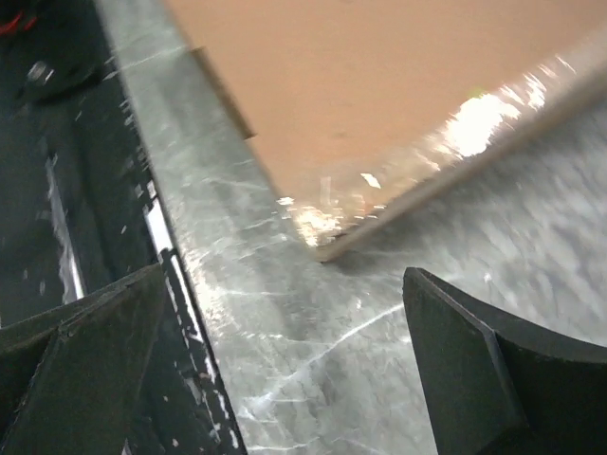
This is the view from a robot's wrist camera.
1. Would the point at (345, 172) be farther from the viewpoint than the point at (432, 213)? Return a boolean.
false
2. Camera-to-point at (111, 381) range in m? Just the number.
0.108
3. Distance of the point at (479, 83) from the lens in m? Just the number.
0.196
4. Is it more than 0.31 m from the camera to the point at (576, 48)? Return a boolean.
false
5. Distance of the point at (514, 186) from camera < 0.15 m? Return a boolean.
false
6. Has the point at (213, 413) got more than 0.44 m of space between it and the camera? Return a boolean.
false
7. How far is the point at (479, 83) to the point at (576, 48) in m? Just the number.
0.047
